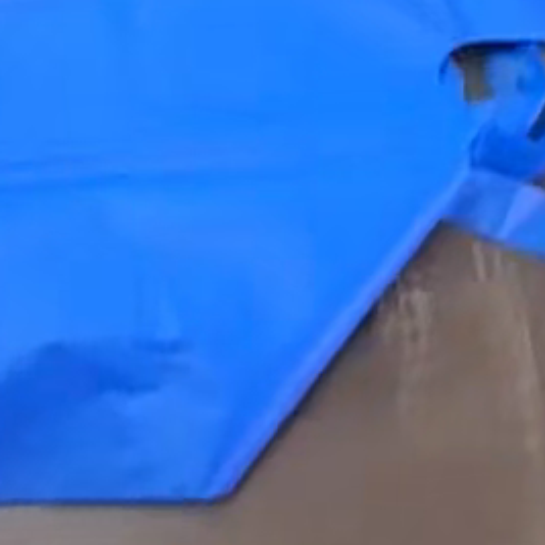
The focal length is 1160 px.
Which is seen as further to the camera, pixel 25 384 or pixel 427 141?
pixel 427 141

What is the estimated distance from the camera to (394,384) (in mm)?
709

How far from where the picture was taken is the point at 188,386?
2.215ft

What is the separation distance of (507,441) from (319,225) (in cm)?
17.4

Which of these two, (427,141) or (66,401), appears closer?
(66,401)

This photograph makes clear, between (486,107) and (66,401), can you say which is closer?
(66,401)

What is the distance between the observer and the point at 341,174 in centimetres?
73.2

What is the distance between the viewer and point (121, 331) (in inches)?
26.84

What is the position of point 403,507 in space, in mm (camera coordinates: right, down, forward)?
(79, 141, 694)

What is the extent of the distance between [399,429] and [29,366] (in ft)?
0.737

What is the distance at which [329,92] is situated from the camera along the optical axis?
74.6 centimetres

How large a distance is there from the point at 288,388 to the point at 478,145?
0.187 meters

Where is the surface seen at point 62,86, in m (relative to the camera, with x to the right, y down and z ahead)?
(-0.132, -0.116, 0.741)

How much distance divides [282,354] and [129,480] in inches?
4.64

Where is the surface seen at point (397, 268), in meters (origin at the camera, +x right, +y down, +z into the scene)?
(0.075, -0.002, 0.713)

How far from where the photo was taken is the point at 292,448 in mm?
690

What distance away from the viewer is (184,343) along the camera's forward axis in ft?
2.243

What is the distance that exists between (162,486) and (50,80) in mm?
266

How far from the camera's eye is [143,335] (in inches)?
26.86

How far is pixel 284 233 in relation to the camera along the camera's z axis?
721 millimetres

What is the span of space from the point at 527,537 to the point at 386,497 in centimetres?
8.8
